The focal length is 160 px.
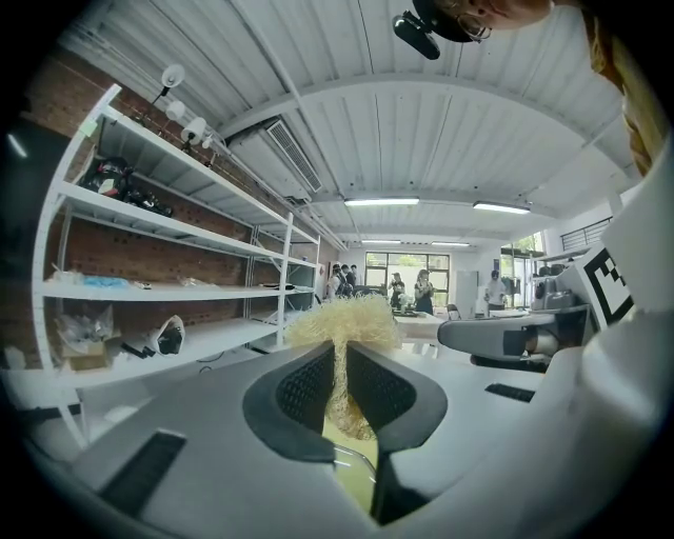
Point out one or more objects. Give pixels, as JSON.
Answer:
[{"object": "scrubber", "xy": [342, 321]}]

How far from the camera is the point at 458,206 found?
290.1 cm

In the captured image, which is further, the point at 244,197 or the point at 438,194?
the point at 438,194

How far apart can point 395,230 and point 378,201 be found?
7.477 ft

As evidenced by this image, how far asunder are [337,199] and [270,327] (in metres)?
2.522

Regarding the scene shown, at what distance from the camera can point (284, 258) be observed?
1884 mm

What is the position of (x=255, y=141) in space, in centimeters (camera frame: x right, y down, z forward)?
(-89.8, -133.8, 135.1)

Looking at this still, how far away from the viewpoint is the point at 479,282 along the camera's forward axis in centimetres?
495.9

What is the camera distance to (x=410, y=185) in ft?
8.267

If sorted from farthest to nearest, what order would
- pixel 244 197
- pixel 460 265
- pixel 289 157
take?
pixel 460 265
pixel 289 157
pixel 244 197

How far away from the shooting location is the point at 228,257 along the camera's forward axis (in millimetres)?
1769

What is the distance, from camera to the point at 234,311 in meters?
1.862

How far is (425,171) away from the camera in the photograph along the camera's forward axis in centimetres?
207.5

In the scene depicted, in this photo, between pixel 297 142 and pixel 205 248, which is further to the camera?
pixel 297 142

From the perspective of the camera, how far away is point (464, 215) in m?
3.186

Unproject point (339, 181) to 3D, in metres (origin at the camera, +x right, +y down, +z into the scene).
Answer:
(0.023, -1.481, 2.635)

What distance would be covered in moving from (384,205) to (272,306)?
3135mm

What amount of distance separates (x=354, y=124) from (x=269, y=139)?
98.1cm
